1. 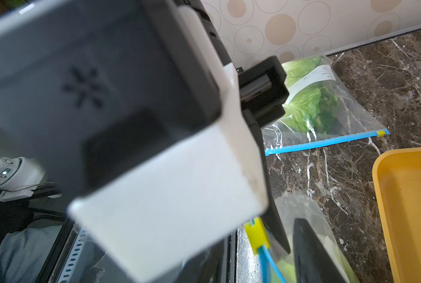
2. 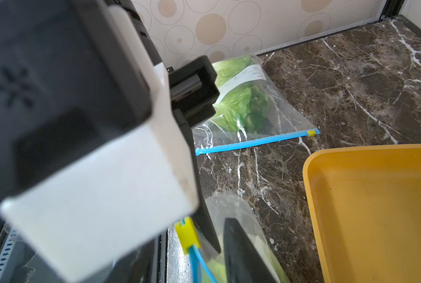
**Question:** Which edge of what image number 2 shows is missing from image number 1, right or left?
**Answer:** right

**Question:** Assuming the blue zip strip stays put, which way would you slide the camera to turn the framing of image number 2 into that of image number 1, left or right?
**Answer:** left

